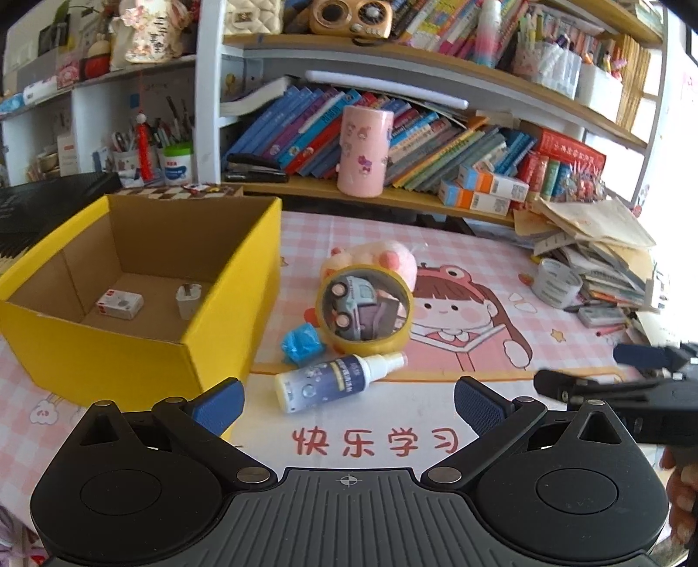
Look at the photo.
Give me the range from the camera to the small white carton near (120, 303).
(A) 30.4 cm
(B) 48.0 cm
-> A
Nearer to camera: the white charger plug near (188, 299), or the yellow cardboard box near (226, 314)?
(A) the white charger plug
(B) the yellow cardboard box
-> B
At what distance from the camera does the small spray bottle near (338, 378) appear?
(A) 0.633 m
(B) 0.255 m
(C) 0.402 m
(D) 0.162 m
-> B
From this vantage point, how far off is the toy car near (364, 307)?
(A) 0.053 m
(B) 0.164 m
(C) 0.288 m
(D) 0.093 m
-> C
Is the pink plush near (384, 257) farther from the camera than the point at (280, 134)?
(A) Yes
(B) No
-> B
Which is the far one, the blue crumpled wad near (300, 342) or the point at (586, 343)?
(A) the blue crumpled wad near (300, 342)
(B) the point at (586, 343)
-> B
